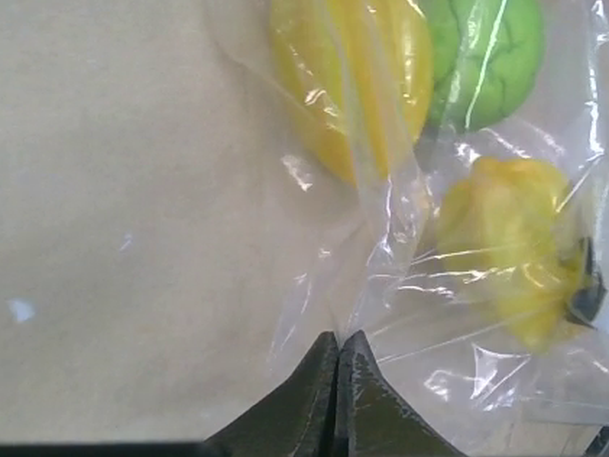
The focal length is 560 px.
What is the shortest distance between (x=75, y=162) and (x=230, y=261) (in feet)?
0.203

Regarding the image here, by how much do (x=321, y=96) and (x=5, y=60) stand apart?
0.101 meters

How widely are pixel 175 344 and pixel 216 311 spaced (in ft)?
0.061

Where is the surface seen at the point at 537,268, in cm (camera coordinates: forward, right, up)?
(21.5, 9.3, -1.6)

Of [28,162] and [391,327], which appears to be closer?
[28,162]

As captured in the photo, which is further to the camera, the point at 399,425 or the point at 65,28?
the point at 65,28

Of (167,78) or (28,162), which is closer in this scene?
(28,162)

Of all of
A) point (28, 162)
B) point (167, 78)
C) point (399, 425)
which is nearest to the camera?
point (399, 425)

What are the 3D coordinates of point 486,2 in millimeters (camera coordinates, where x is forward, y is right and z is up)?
(218, 72, 90)

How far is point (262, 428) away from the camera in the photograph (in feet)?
0.276

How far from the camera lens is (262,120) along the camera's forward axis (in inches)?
9.05

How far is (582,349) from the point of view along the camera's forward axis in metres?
0.234

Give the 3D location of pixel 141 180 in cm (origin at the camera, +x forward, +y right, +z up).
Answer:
(20.0, -5.5, 1.6)

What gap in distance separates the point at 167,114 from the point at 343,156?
0.066 metres

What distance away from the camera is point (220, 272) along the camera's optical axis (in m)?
0.213

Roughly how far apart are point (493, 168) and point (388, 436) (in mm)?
161

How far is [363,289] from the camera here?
240mm

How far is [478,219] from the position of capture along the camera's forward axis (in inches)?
8.28

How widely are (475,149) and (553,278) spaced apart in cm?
6.3

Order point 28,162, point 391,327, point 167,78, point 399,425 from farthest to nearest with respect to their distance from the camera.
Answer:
point 391,327 > point 167,78 > point 28,162 > point 399,425

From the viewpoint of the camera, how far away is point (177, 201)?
20.7 centimetres

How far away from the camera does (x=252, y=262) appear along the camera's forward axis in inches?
8.69

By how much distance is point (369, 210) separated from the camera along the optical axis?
23.6cm
